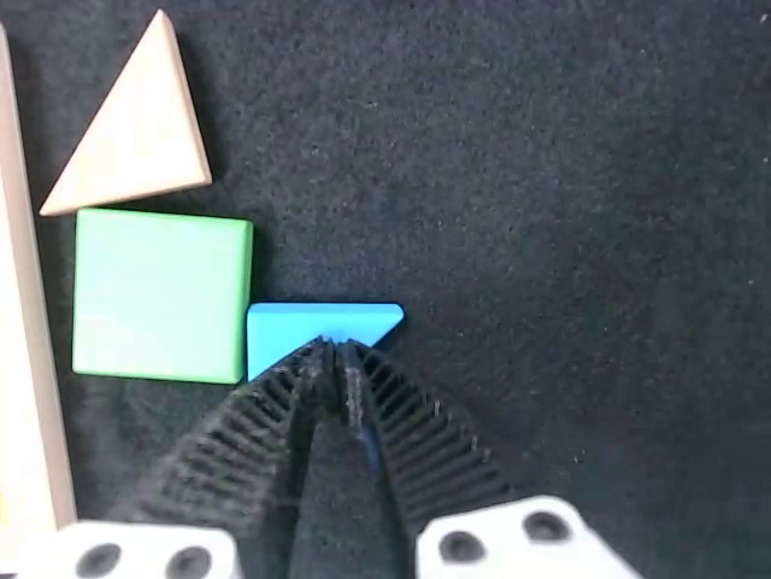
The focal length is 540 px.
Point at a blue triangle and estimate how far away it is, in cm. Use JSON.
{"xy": [280, 328], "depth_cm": 12.3}
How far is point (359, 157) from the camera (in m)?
0.128
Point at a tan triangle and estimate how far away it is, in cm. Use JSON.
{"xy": [140, 150], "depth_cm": 11.9}
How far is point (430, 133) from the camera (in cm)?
12.8
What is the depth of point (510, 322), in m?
0.134
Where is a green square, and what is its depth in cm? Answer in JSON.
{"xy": [162, 280], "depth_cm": 11.9}
